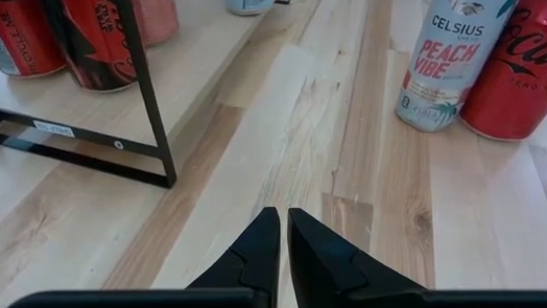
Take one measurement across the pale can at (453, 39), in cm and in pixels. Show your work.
Real size ≈ 5.6 cm
Edge pixels: (423, 23), (486, 57)
Size in the image = √((486 - 423)² + (57 - 23)²) = 72 px
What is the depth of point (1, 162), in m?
0.29
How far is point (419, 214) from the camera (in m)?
0.26
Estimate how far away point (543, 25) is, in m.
0.24
